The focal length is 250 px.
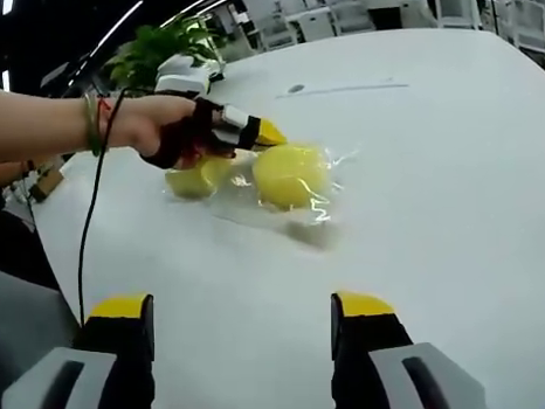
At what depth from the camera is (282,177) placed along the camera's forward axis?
0.835 ft

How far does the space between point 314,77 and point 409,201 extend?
1.474 ft

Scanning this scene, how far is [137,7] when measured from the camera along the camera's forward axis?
345.0cm

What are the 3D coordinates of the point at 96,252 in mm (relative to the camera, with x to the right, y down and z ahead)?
(-301, 91, 344)

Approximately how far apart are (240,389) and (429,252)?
18.4 centimetres

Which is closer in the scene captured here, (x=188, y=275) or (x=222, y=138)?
(x=188, y=275)

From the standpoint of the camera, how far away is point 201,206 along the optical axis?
33.2 centimetres

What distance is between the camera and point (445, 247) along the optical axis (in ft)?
0.563

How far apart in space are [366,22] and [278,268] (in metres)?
3.071

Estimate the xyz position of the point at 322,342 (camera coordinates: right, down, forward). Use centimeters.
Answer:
(4.0, 10.3, 16.1)

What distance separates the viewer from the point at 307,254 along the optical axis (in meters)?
0.223

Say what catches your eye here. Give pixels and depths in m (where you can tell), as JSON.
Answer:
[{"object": "white table", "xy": [474, 181]}, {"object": "potted plant", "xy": [158, 53], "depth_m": 0.602}, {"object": "rounder block", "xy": [289, 175], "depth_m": 0.251}]

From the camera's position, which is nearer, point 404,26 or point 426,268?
point 426,268

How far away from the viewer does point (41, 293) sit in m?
0.259

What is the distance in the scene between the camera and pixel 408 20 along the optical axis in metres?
1.817

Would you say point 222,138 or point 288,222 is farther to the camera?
point 222,138

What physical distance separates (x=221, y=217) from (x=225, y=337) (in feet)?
0.498

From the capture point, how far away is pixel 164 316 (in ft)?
0.718
